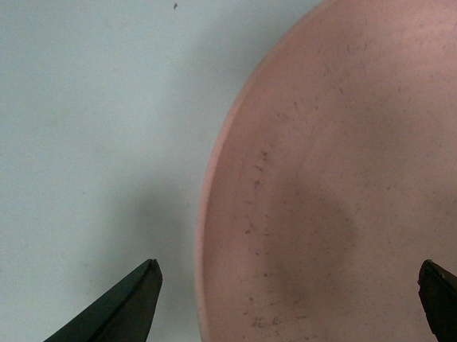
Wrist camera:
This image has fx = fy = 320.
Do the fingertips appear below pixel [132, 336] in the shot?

no

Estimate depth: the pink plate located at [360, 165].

~13.4 cm

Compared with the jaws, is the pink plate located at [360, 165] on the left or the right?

right

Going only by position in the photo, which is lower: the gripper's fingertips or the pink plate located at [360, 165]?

the gripper's fingertips

